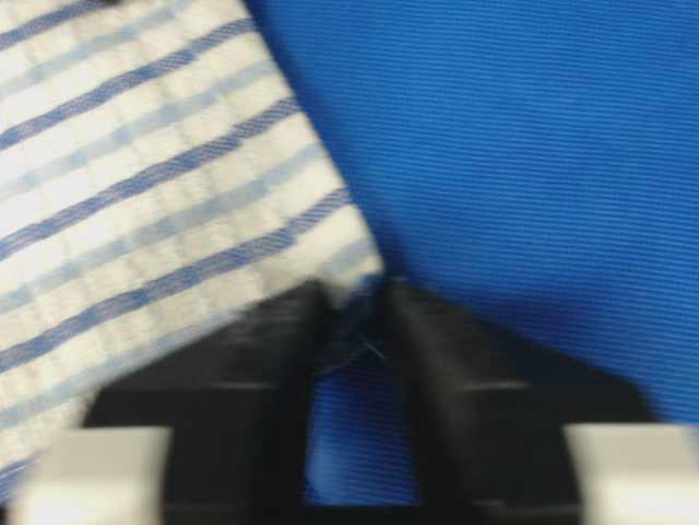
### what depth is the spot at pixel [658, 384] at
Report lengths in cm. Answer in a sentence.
The distance between the lens and the spot at pixel [658, 384] is 16.4 cm.

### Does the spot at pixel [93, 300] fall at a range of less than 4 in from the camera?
nope

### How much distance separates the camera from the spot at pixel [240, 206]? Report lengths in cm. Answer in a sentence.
Looking through the camera, the spot at pixel [240, 206] is about 17.3 cm away.

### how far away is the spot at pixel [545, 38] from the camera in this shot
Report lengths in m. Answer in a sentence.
The spot at pixel [545, 38] is at a depth of 0.185 m.

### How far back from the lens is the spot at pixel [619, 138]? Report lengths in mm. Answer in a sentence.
The spot at pixel [619, 138] has a depth from the camera of 178 mm.

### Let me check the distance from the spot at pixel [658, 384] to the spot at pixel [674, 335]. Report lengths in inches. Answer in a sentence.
Measured in 3D, the distance from the spot at pixel [658, 384] to the spot at pixel [674, 335] is 0.5 in.

